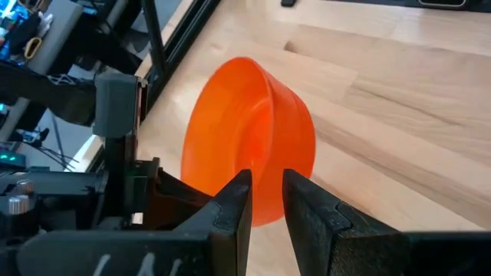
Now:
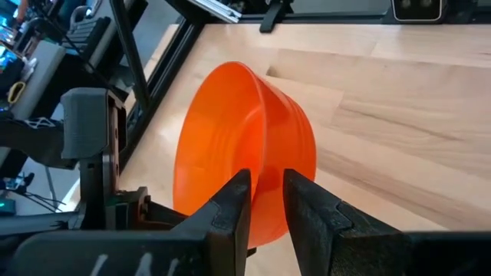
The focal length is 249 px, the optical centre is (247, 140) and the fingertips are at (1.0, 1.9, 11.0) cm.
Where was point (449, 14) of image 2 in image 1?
[473, 1]
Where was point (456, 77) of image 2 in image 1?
[469, 65]
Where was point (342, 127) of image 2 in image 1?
[352, 105]
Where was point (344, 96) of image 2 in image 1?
[358, 76]
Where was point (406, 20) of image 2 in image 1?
[430, 4]
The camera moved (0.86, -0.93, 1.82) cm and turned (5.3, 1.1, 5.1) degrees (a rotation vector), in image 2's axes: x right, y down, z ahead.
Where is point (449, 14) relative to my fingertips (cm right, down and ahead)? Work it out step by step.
Match in image 1: (473, 1)
Lens distortion: small
Corrected for the turn = (473, 1) rotated by (-5.3, -1.1, -5.1) degrees = (443, 14)
Parallax in x = 443 - 449 = -6 px, too small to triangulate
Depth ~ 23.4 cm
Right of the camera ~ 19.2 cm
Down from the camera ~ -12.0 cm
Offset = (right, down, depth) - fingertips = (19.2, -12.0, 23.4) - (1.0, 1.9, 11.0) = (18.2, -13.9, 12.4) cm
Between the fingers? no
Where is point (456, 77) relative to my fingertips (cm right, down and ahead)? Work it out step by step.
Match in image 1: (469, 65)
Lens distortion: small
Corrected for the turn = (469, 65) rotated by (-5.3, -1.1, -5.1) degrees = (449, 72)
Parallax in x = 449 - 456 = -7 px, too small to triangulate
Depth ~ 21.7 cm
Right of the camera ~ 18.5 cm
Down from the camera ~ -5.6 cm
Offset = (right, down, depth) - fingertips = (18.5, -5.6, 21.7) - (1.0, 1.9, 11.0) = (17.5, -7.5, 10.7) cm
Between the fingers? no
